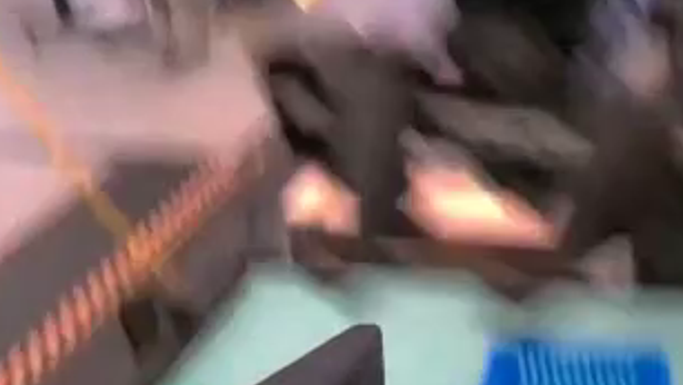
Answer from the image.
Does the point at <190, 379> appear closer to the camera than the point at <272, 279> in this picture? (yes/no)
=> Yes.
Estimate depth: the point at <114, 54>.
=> 171.5 inches.
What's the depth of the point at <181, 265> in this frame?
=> 26.0 inches.
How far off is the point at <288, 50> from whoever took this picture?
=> 9.6 inches.
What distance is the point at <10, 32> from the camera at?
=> 190.3 inches.
